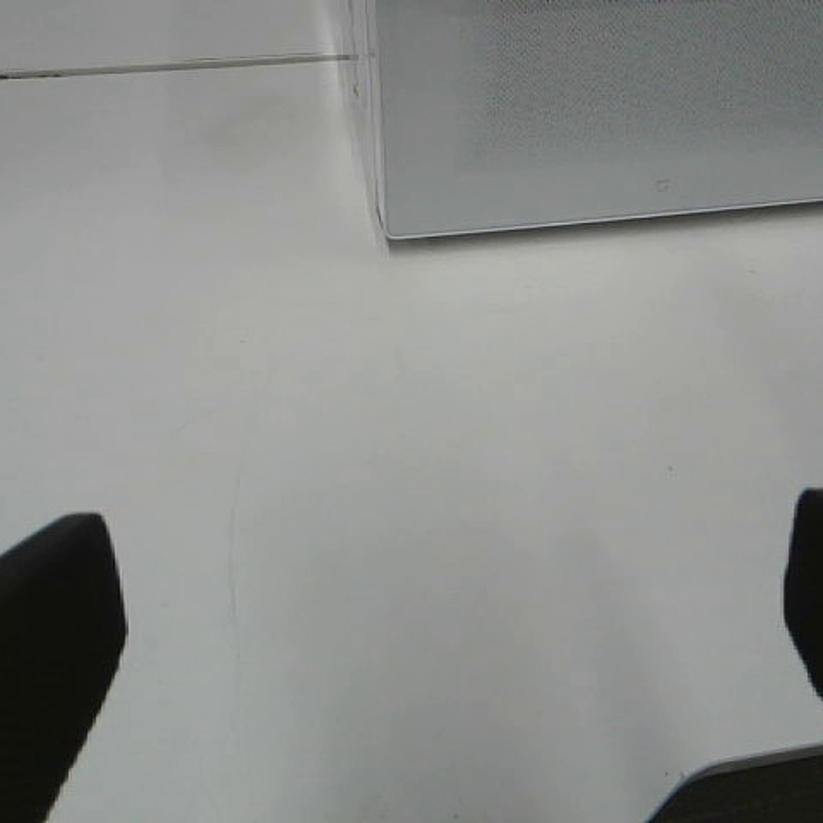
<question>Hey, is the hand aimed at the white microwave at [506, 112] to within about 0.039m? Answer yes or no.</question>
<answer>No.</answer>
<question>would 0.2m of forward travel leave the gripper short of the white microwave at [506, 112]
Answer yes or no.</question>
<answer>Yes.</answer>
